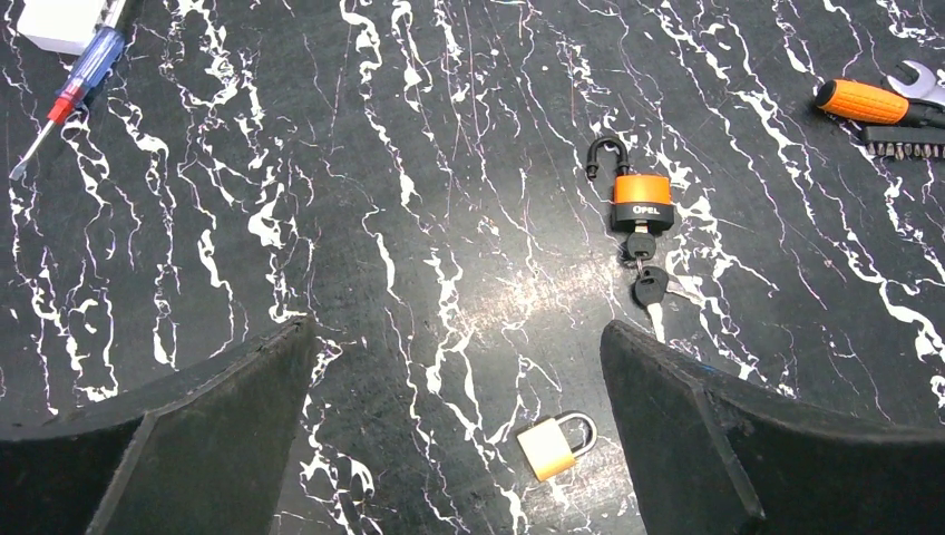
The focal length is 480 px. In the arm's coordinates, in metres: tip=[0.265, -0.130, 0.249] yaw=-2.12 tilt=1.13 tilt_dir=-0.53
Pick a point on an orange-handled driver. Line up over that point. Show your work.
Orange-handled driver: at (874, 104)
Spot straight below the gripper: (468, 371)
Gap right in the image ≈ 0.336 m
Gap up in the image ≈ 0.215 m
Image right, in the arm's axes = (cos(yaw), sin(yaw)) = (cos(-2.12), sin(-2.12)) = (-0.522, -0.853)
Image up, in the arm's axes = (-sin(yaw), cos(yaw)) = (0.853, -0.522)
Move = gap right × image right + gap up × image up = 0.336 × (-0.522, -0.853) + 0.215 × (0.853, -0.522) = (0.008, -0.399) m
Goal = tip + move = (0.265, -0.130) + (0.008, -0.399) = (0.273, -0.529) m
Distance to move = √(0.008² + (-0.399)²) = 0.399 m
Already lined up (within 0.02 m)? 0.399 ≥ 0.02, so no
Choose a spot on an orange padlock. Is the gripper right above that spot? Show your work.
Orange padlock: at (643, 204)
Spot straight below the gripper: (468, 371)
Gap right in the image ≈ 0.138 m
Gap up in the image ≈ 0.128 m
Image right, in the arm's axes = (cos(yaw), sin(yaw)) = (cos(-2.12), sin(-2.12)) = (-0.522, -0.853)
Image up, in the arm's axes = (-sin(yaw), cos(yaw)) = (0.853, -0.522)
Move = gap right × image right + gap up × image up = 0.138 × (-0.522, -0.853) + 0.128 × (0.853, -0.522) = (0.037, -0.185) m
Goal = tip + move = (0.265, -0.130) + (0.037, -0.185) = (0.302, -0.315) m
Distance to move = √(0.037² + (-0.185)²) = 0.189 m
Lined up (within 0.02 m)? 0.189 ≥ 0.02, so no
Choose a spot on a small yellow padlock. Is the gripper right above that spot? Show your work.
Small yellow padlock: at (554, 445)
Spot straight below the gripper: (468, 371)
Gap right in the image ≈ 0.063 m
Gap up in the image ≈ -0.054 m
Image right, in the arm's axes = (cos(yaw), sin(yaw)) = (cos(-2.12), sin(-2.12)) = (-0.522, -0.853)
Image up, in the arm's axes = (-sin(yaw), cos(yaw)) = (0.853, -0.522)
Move = gap right × image right + gap up × image up = 0.063 × (-0.522, -0.853) + (-0.054) × (0.853, -0.522) = (-0.079, -0.026) m
Goal = tip + move = (0.265, -0.130) + (-0.079, -0.026) = (0.186, -0.156) m
Distance to move = √((-0.079)² + (-0.026)²) = 0.083 m
Lined up (within 0.02 m)? 0.083 ≥ 0.02, so no
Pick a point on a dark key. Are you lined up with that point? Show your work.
Dark key: at (637, 246)
Spot straight below the gripper: (468, 371)
Gap right in the image ≈ 0.134 m
Gap up in the image ≈ 0.096 m
Image right, in the arm's axes = (cos(yaw), sin(yaw)) = (cos(-2.12), sin(-2.12)) = (-0.522, -0.853)
Image up, in the arm's axes = (-sin(yaw), cos(yaw)) = (0.853, -0.522)
Move = gap right × image right + gap up × image up = 0.134 × (-0.522, -0.853) + 0.096 × (0.853, -0.522) = (0.012, -0.164) m
Goal = tip + move = (0.265, -0.130) + (0.012, -0.164) = (0.277, -0.294) m
Distance to move = √(0.012² + (-0.164)²) = 0.164 m
Lined up (within 0.02 m)? 0.164 ≥ 0.02, so no
